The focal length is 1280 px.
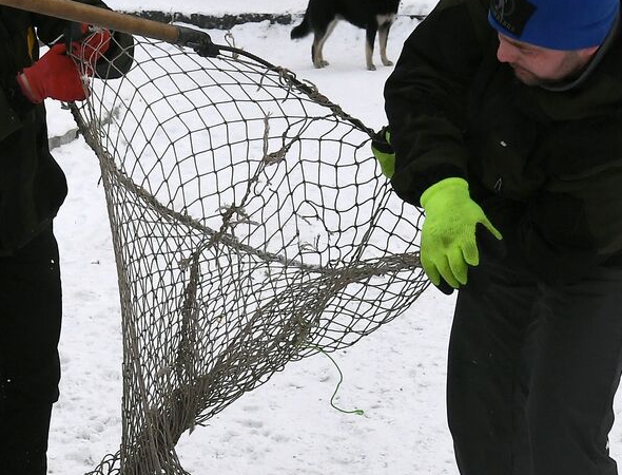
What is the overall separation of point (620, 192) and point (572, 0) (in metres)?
0.38

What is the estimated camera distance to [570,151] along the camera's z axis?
263cm

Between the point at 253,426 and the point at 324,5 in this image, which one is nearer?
the point at 253,426

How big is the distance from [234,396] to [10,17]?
1116 millimetres

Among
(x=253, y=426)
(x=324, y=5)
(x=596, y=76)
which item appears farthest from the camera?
(x=324, y=5)

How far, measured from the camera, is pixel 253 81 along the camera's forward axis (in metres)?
3.14

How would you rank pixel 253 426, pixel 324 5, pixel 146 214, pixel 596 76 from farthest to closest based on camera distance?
1. pixel 324 5
2. pixel 253 426
3. pixel 146 214
4. pixel 596 76

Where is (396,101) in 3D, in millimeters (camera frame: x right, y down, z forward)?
(193, -307, 2979)

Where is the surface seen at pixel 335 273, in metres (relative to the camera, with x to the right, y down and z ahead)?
(0.06, 0.09, 3.13)

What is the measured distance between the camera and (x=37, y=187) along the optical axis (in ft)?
10.8

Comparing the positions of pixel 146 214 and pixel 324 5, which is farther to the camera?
pixel 324 5

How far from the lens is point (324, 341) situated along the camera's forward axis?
3491 millimetres

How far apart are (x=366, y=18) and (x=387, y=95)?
891cm

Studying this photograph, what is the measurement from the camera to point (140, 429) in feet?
10.2

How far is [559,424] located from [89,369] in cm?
269

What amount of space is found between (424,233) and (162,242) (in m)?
0.69

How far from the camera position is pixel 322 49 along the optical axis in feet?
41.4

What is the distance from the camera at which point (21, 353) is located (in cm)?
339

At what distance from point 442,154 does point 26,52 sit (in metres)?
1.14

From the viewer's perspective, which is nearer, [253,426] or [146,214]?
[146,214]

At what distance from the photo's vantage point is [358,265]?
3146mm

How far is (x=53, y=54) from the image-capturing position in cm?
299

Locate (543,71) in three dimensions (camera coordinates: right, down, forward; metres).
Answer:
(0.45, -0.33, 2.61)
